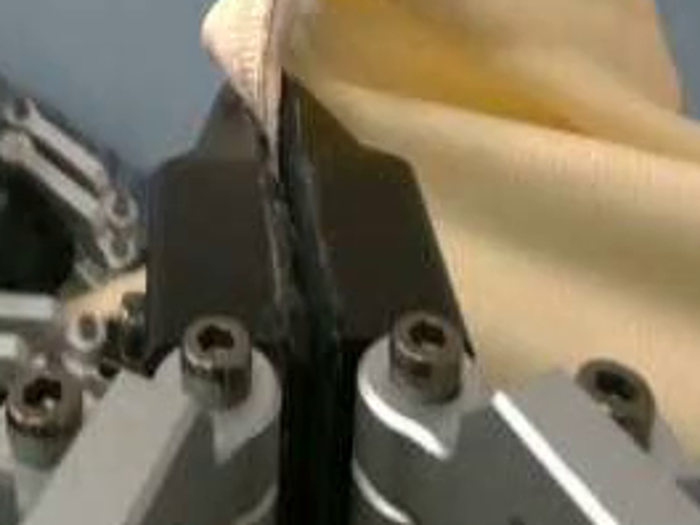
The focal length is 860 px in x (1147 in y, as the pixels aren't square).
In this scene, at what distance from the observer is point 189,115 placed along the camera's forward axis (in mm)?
876

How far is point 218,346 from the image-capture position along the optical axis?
3.74 inches

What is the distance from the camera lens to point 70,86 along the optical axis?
949 millimetres

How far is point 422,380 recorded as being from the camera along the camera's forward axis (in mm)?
96
